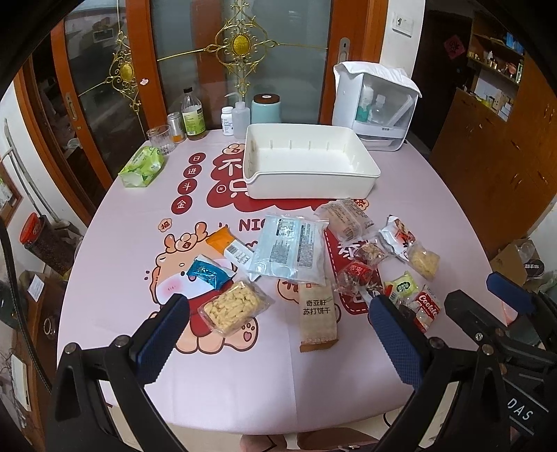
pixel [368, 133] depth estimate (mm): 575
less depth (pixel [410, 251] vs pixel [437, 355]): pixel [437, 355]
pixel [296, 411] range from camera (mm): 243
farther of pixel [212, 409] and pixel [329, 257]: pixel [329, 257]
